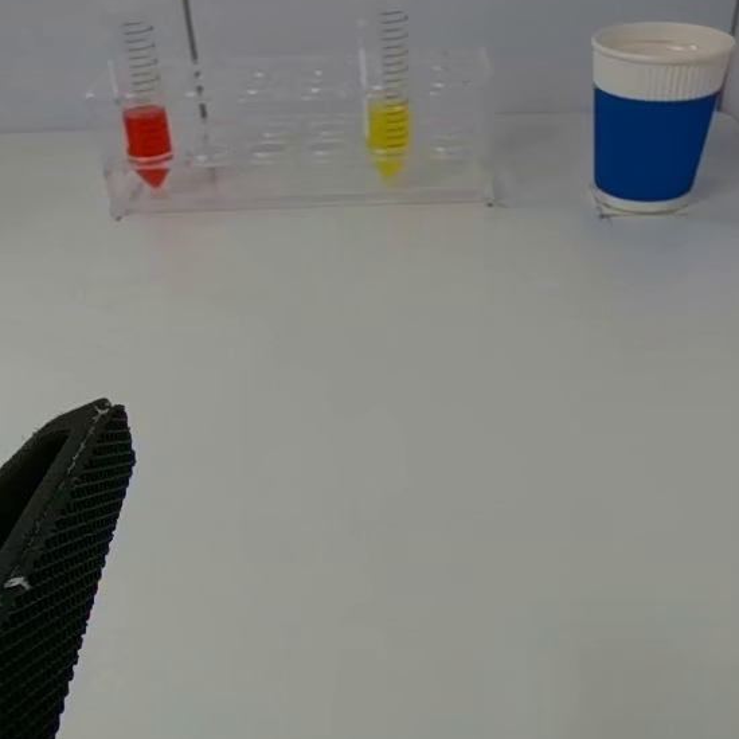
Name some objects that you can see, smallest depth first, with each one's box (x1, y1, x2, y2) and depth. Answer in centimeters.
1. blue paper cup: [593, 21, 735, 212]; 46.5 cm
2. clear test tube rack: [90, 48, 494, 219]; 62.2 cm

